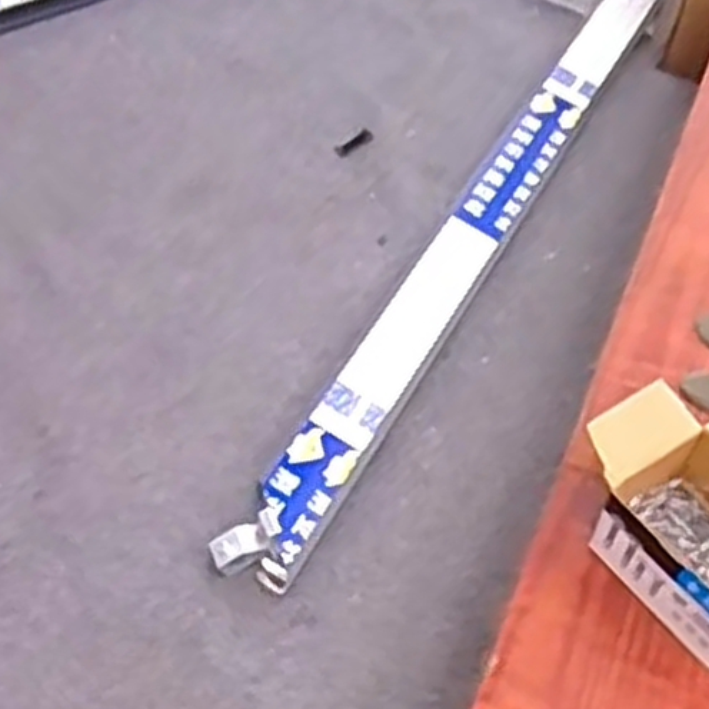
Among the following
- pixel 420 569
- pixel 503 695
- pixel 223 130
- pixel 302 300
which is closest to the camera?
pixel 503 695

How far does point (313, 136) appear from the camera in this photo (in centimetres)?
122.1

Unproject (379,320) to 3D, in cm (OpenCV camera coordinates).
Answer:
(2.2, -3.0, 100.4)

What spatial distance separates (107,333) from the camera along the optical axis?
1042 mm

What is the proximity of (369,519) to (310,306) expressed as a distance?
0.24m

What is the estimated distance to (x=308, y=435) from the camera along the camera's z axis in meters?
0.92

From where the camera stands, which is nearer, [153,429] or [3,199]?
[153,429]

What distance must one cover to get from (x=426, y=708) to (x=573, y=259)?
49.6 cm

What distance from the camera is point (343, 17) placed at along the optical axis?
1388mm

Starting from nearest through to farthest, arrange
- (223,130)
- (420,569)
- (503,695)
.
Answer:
(503,695) < (420,569) < (223,130)

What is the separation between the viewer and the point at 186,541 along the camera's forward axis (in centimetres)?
88.7

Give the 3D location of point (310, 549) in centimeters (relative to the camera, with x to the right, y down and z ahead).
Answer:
(-3.5, 15.4, 88.8)

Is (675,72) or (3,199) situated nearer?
(3,199)

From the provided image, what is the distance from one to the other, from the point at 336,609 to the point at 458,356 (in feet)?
0.91

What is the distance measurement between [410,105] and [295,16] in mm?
228

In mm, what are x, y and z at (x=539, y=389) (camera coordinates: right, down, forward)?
(168, 32, 1030)

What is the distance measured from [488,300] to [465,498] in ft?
0.74

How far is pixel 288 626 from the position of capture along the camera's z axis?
86.3cm

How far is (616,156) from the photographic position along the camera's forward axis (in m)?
1.25

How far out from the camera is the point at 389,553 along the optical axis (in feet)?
2.97

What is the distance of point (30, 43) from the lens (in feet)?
4.31

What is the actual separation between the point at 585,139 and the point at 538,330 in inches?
11.10

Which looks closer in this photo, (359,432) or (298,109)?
(359,432)
